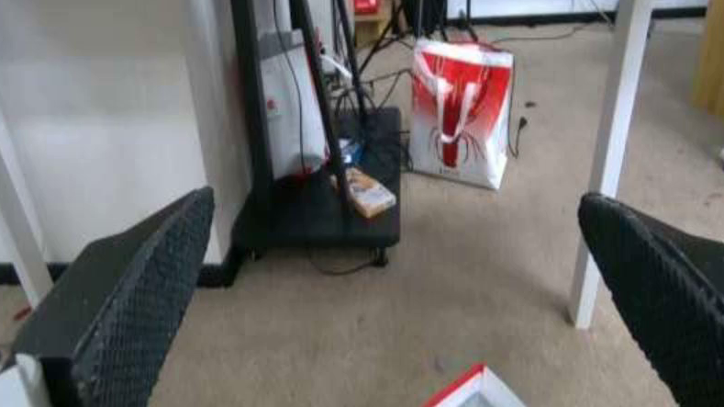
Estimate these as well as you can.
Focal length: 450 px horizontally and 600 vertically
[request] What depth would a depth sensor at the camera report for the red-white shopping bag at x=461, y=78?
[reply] Approx. 1.2 m
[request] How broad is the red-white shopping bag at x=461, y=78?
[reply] Approx. 0.3 m
